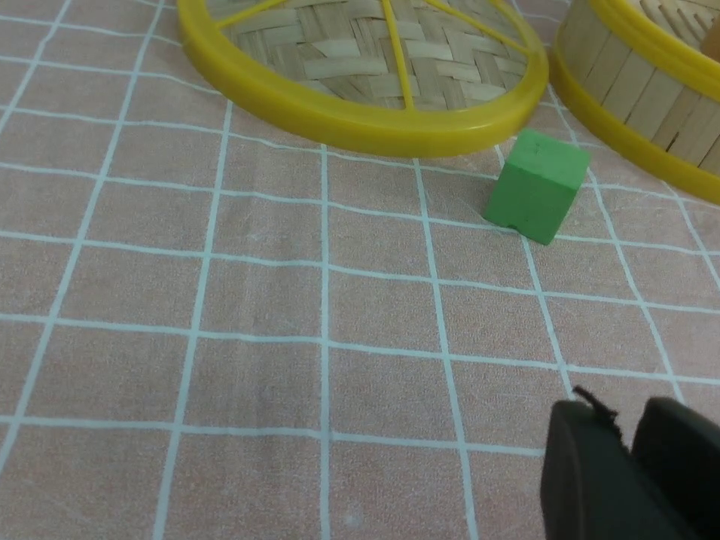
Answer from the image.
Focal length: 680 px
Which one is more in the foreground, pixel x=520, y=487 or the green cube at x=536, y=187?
Pixel x=520, y=487.
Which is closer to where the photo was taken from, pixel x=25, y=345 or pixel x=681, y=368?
Pixel x=25, y=345.
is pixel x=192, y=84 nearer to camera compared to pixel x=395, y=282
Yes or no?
No.
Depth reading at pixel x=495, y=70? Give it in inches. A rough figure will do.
About 14 inches.
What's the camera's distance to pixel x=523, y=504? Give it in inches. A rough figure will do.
About 8 inches.
